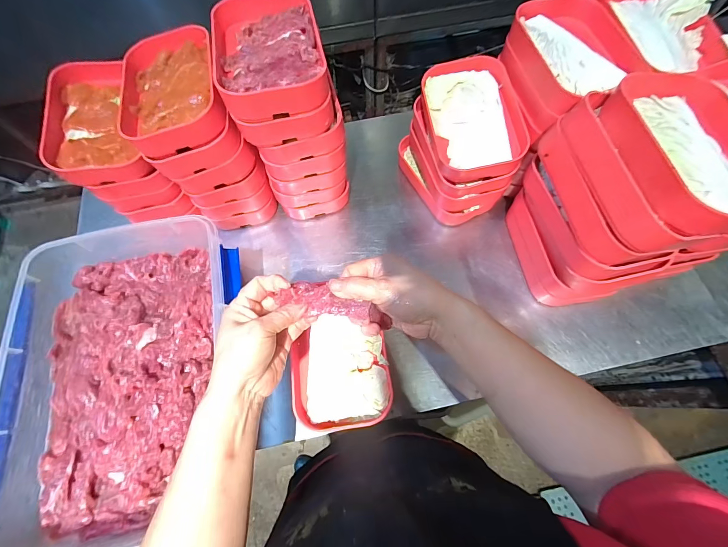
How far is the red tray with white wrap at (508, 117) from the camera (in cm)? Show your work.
Edge pixels: (454, 60), (493, 177)
Physical size ≈ 18.4 cm
Size in the image = √((493 - 454)² + (177 - 60)²) = 123 px
Focal length ≈ 320 px
Depth = focal length · physical size / size in the image = 320 · 18.4 / 123 = 47.9 cm
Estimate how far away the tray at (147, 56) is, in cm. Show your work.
Edge pixels: (170, 30), (170, 156)
Physical size ≈ 16.7 cm
Size in the image = 156 - 30 = 126 px
Depth = focal length · physical size / size in the image = 320 · 16.7 / 126 = 42.4 cm
